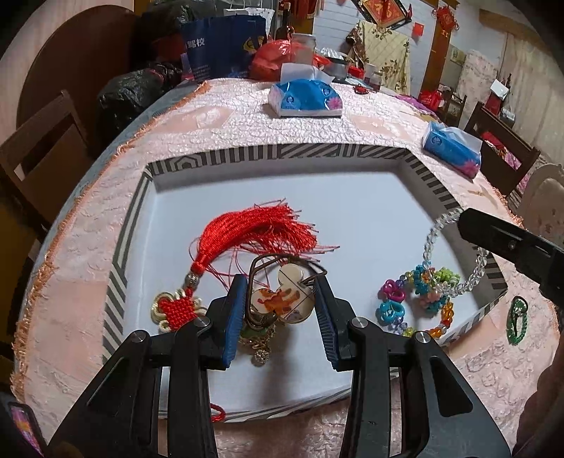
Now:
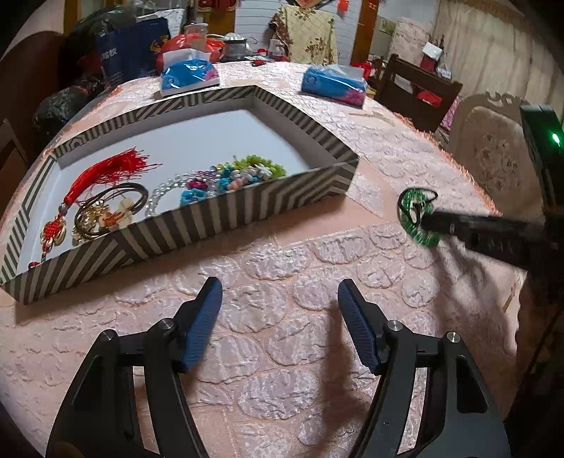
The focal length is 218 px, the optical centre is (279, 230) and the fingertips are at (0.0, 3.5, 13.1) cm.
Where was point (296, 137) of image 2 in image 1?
[451, 233]
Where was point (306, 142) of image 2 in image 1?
[462, 245]
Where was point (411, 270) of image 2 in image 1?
[503, 371]
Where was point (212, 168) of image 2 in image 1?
[404, 275]
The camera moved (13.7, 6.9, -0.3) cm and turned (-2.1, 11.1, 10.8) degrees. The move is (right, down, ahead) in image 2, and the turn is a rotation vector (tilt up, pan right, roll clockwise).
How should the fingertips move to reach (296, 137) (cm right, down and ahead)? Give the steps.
Same point in image 1: (451, 233)
Lens distortion: too large to triangulate
Estimated depth ≈ 22.3 cm
Right of the camera ≈ 2.0 cm
Down from the camera ≈ -10.2 cm
From the fingertips = (right, down, depth) − fingertips = (2.0, -10.2, 22.3) − (0.0, 3.5, 13.1) = (2.0, -13.7, 9.2) cm
If I closed now, would that point be between the fingertips? no
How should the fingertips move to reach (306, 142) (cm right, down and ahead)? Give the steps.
Same point in image 1: (462, 245)
Lens distortion: too large to triangulate
Estimated depth ≈ 21.0 cm
Right of the camera ≈ 2.9 cm
Down from the camera ≈ -9.1 cm
From the fingertips = (right, down, depth) − fingertips = (2.9, -9.1, 21.0) − (0.0, 3.5, 13.1) = (2.9, -12.6, 7.9) cm
If I closed now, would that point be between the fingertips? no
